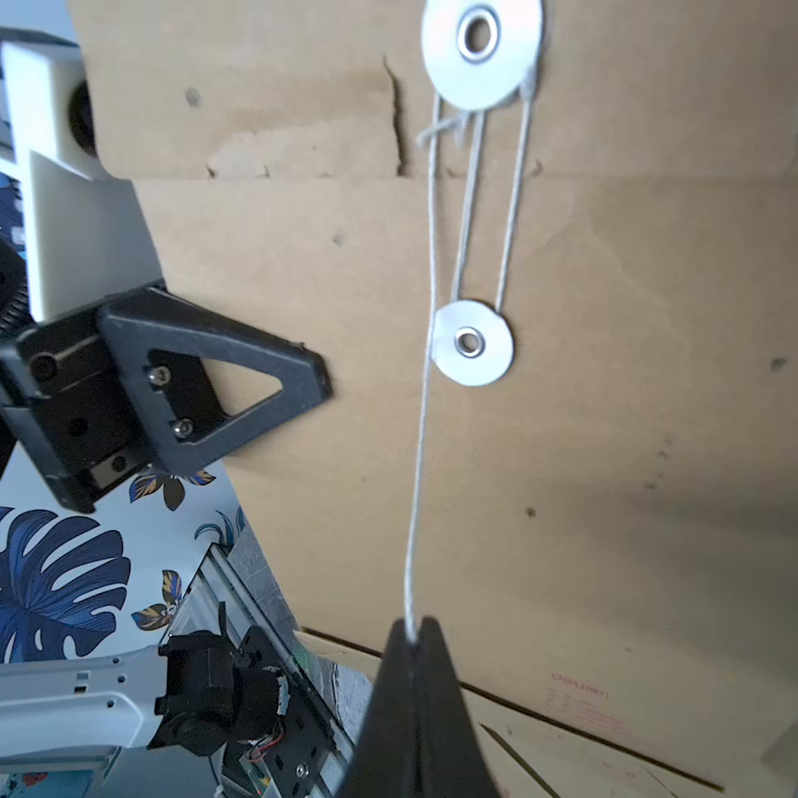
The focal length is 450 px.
Please state the horizontal and vertical adjustment that aligns the gripper's axis with the white disc located at 476,76. Answer in centimetres. Use a full sentence. Lining the jaws up with the white disc located at 476,76 requires a translation of 1.0 centimetres to the right and 10.0 centimetres up.
How much more must the gripper move forward for its fingers to be level with the white disc located at 476,76 in centimetres? Use a full sentence. The white disc located at 476,76 lies ahead of the gripper tips, along the gripper axis, by 4.1 centimetres.
